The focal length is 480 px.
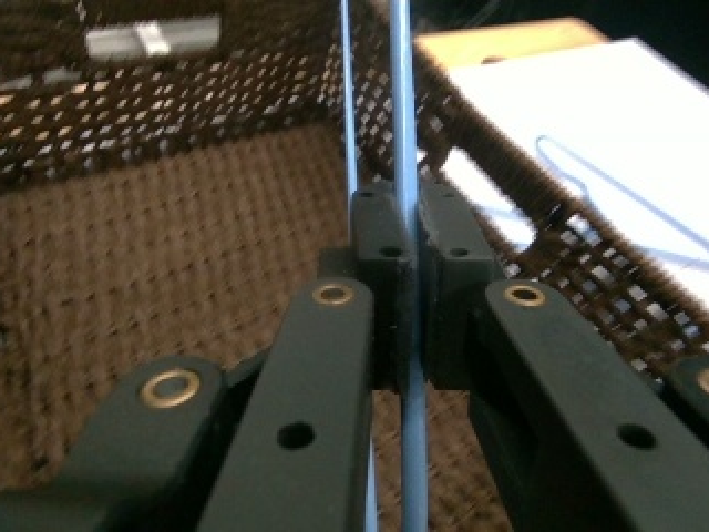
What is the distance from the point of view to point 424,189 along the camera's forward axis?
11.6 centimetres

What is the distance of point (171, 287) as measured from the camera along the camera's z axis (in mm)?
285

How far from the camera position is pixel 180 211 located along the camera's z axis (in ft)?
1.049

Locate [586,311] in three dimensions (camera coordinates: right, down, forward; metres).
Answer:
(0.120, 0.024, 0.245)

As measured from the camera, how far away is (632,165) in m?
0.476

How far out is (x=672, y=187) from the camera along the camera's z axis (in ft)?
1.533

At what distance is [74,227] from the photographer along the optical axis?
0.297 meters

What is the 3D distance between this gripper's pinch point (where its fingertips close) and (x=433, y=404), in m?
0.186

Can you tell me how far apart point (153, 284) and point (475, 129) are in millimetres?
206

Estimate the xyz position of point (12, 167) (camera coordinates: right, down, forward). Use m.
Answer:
(-0.213, -0.061, 0.304)

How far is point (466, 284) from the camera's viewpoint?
0.284 feet

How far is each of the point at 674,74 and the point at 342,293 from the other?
0.753 meters

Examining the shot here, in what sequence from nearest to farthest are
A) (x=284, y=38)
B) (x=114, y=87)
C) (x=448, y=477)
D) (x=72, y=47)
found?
(x=448, y=477)
(x=72, y=47)
(x=114, y=87)
(x=284, y=38)

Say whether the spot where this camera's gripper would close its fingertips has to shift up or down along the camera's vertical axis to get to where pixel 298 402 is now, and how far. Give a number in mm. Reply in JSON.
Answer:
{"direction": "down", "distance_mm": 21}

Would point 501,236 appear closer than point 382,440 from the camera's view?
No

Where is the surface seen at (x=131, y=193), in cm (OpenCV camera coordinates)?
(-14.6, -4.7, 32.1)

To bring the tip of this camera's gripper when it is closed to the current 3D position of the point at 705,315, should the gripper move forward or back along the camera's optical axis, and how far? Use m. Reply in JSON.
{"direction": "forward", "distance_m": 0.091}

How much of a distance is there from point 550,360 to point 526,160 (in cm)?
21.0

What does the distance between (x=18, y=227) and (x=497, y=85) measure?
45.5 cm

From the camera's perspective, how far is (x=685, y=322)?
0.205 meters

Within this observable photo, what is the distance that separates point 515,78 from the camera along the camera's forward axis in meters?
0.534

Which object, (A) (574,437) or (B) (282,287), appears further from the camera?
(B) (282,287)

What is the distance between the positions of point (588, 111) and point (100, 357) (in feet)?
1.723

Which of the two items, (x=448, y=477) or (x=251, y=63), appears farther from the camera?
(x=251, y=63)

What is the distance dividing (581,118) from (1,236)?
1.727ft

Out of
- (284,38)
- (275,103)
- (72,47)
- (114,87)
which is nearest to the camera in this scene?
(72,47)

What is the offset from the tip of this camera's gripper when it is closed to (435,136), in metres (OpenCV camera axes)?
(0.043, -0.076, 0.191)
